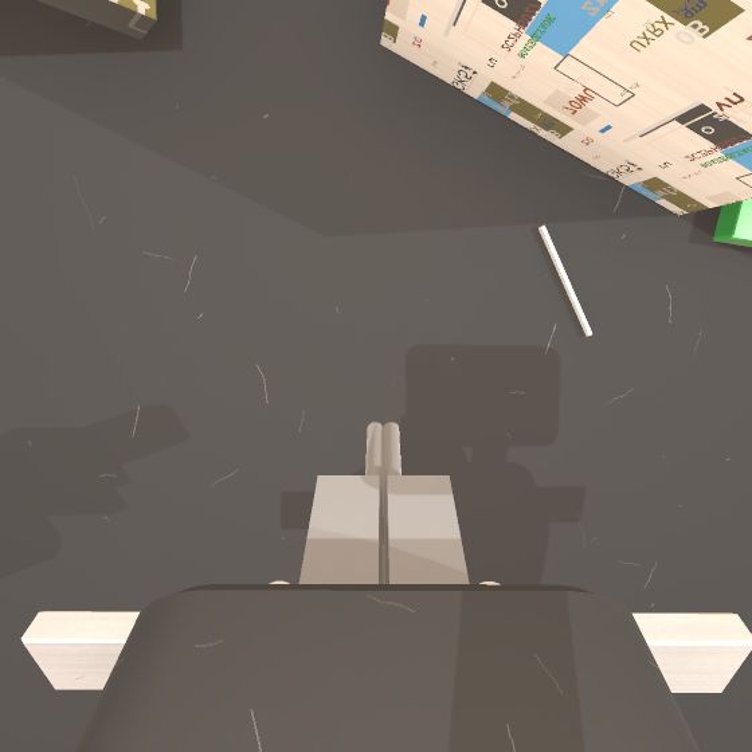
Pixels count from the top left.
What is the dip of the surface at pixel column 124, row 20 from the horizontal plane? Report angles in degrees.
90
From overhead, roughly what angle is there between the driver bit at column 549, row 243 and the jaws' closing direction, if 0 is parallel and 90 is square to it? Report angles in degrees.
62
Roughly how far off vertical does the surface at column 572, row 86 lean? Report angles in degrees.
0
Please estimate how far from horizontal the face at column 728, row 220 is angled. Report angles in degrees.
89
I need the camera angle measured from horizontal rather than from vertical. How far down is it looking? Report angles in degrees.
79
